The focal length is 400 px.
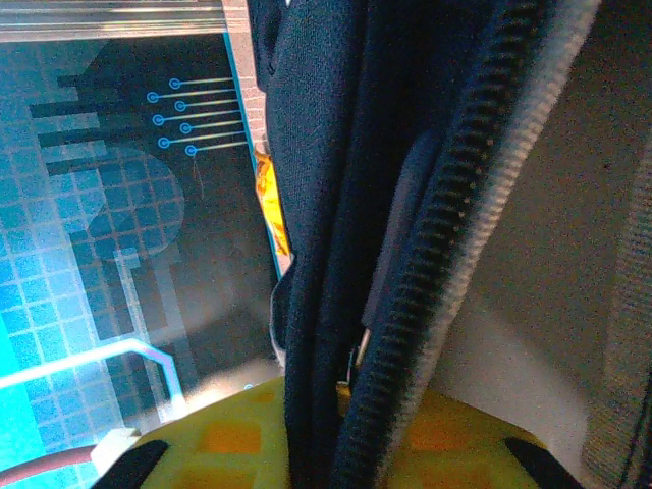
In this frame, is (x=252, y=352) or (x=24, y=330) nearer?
(x=24, y=330)

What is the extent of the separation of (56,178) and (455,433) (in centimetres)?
69.6

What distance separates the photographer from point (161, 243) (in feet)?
2.154

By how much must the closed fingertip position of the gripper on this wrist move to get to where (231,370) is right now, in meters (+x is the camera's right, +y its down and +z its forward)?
(-0.172, 0.183, 0.617)

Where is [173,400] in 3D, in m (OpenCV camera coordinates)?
(-0.262, 0.260, 0.676)

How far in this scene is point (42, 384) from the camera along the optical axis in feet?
1.980

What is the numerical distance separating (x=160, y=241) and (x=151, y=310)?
0.373ft

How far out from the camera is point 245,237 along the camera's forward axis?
0.706 metres

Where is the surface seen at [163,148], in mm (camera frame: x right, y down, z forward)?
(-268, -164, 648)

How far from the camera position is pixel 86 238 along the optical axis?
615 millimetres

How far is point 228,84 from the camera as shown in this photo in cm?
68.0

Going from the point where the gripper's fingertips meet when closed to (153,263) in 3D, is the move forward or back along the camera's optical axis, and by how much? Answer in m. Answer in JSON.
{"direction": "forward", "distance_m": 0.560}

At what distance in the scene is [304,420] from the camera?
0.233 feet

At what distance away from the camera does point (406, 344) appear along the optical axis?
0.055 meters

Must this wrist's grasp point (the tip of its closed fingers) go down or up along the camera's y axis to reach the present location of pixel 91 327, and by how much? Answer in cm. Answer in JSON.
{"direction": "down", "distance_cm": 9.0}

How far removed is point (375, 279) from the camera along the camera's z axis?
6.7cm

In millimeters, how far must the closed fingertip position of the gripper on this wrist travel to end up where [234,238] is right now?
630

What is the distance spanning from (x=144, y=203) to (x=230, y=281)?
19.2 cm

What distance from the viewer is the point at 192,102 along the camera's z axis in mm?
660

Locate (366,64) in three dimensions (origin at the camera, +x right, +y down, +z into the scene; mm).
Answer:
(6, -29, 62)

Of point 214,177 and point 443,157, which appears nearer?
point 443,157

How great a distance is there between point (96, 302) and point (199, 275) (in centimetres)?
16.1

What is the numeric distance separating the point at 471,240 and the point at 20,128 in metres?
0.723

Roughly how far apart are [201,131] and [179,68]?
0.105 meters

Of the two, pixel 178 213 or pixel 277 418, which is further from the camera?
pixel 178 213
